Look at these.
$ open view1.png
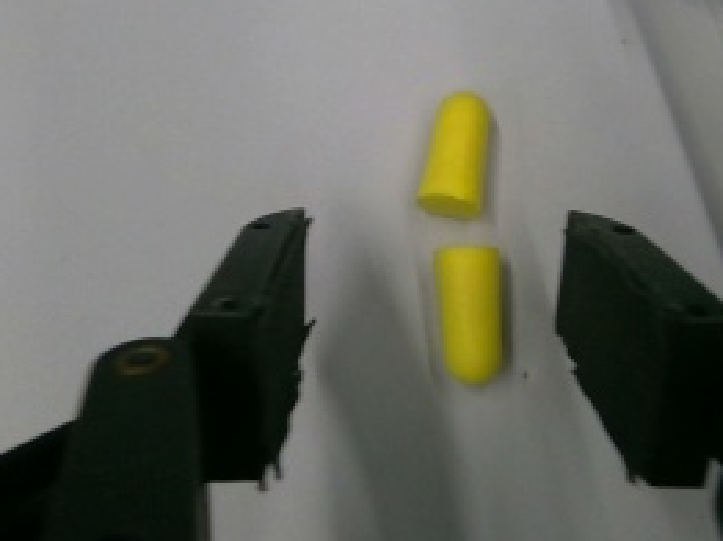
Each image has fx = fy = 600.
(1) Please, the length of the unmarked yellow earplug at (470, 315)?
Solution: 2.5cm
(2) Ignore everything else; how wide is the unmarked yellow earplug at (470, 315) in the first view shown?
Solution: 1.1cm
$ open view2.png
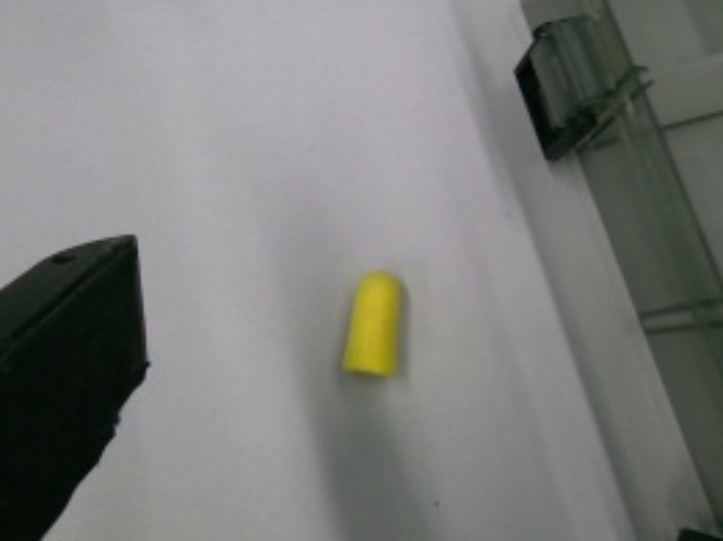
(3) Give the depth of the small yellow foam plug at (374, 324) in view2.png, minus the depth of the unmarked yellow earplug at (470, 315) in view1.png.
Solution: 3.5cm
